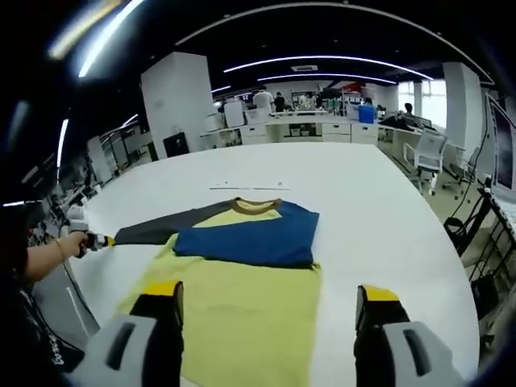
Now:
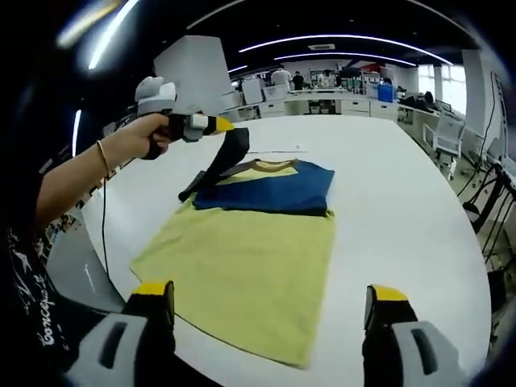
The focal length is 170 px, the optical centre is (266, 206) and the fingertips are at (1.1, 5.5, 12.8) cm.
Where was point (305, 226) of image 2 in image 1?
[290, 282]
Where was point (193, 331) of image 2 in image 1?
[186, 382]
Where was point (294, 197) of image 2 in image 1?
[278, 248]
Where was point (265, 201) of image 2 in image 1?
[248, 252]
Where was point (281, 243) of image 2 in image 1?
[267, 300]
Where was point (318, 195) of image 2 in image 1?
[304, 246]
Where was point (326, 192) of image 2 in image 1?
[311, 241]
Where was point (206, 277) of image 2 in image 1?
[194, 334]
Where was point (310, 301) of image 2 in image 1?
[300, 359]
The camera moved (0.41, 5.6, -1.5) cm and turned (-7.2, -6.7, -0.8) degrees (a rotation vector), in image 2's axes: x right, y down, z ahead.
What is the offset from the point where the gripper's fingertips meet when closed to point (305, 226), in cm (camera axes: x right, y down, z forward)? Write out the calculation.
Same point in image 1: (290, 282)
Lens distortion: too large to triangulate
Depth ≈ 27.3 cm
Right of the camera ≈ 6.3 cm
Down from the camera ≈ 3.4 cm
Offset = (right, down, depth) - fingertips = (6.3, 3.4, 27.3) - (1.1, 5.5, 12.8) = (5.2, -2.1, 14.5) cm
Would the fingertips close on that exact spot? no
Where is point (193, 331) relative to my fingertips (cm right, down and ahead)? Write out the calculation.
Same point in image 1: (186, 382)
Lens distortion: too large to triangulate
Depth ≈ 16.5 cm
Right of the camera ≈ -9.6 cm
Down from the camera ≈ 16.7 cm
Offset = (right, down, depth) - fingertips = (-9.6, 16.7, 16.5) - (1.1, 5.5, 12.8) = (-10.7, 11.2, 3.7) cm
Would the fingertips close on that exact spot? no
